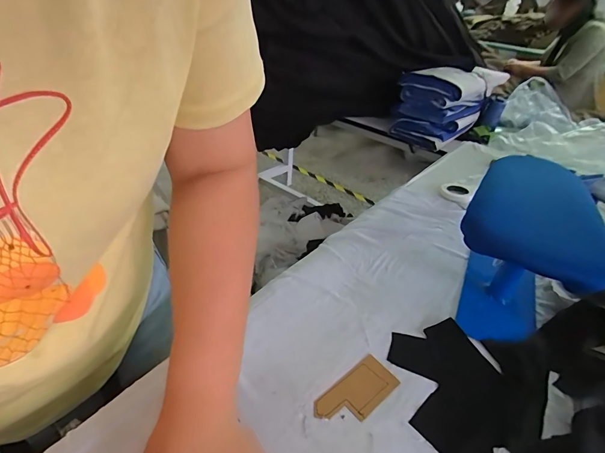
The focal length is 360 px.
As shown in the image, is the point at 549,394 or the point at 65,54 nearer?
the point at 65,54

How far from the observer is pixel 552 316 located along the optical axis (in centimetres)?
42.7

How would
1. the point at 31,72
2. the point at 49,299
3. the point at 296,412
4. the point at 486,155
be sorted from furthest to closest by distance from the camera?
1. the point at 486,155
2. the point at 296,412
3. the point at 49,299
4. the point at 31,72

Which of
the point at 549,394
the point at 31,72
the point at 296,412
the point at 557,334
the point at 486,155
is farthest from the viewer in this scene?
the point at 486,155

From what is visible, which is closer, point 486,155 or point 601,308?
point 601,308

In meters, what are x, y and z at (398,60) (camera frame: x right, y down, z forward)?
(0.299, -0.519, 1.109)

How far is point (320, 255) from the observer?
1.663 ft

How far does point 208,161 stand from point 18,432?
12.26 inches

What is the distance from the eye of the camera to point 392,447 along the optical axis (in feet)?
0.994

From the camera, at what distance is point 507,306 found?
44.5cm

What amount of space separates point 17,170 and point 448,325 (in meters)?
0.414

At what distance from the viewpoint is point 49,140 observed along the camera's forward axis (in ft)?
0.561

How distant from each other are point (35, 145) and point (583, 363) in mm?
499

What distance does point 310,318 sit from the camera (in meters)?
0.409

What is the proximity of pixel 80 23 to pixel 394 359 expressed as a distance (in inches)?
14.54

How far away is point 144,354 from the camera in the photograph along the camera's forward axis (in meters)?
0.457

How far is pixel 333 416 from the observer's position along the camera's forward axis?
321 mm

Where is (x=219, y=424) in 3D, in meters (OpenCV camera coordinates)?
(-0.054, 0.130, 0.233)

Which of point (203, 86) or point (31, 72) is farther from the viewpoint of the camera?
point (203, 86)

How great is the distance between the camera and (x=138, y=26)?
17.6 cm

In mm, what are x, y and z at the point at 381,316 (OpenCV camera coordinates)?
(93, 106, 419)

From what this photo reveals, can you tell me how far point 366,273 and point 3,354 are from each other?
1.234ft

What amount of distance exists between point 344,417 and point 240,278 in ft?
0.524
